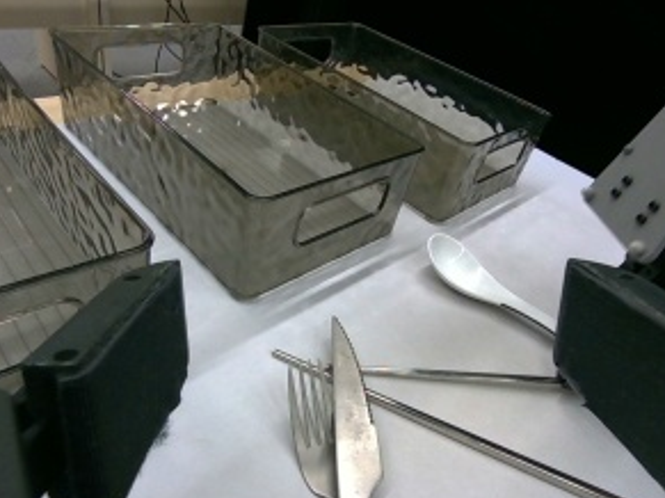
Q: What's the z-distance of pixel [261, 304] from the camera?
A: around 30.2 cm
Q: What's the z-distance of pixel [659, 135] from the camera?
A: around 20.7 cm
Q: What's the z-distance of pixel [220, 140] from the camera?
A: around 44.7 cm
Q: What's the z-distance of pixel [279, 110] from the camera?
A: around 44.4 cm
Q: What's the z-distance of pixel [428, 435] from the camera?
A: around 25.5 cm
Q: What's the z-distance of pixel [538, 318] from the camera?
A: around 32.8 cm
